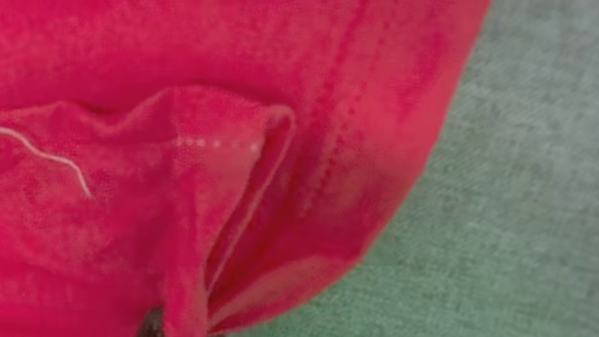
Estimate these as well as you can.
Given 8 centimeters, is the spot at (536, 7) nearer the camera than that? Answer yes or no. no
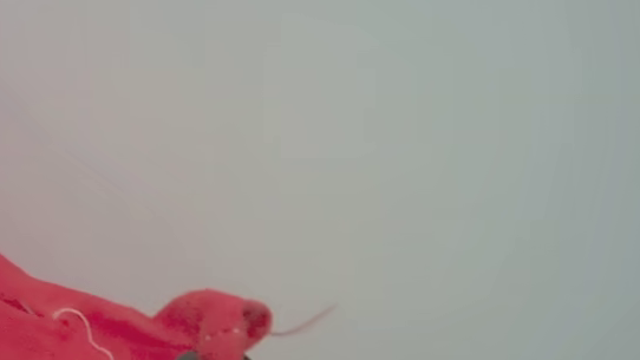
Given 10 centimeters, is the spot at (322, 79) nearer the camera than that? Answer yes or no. no
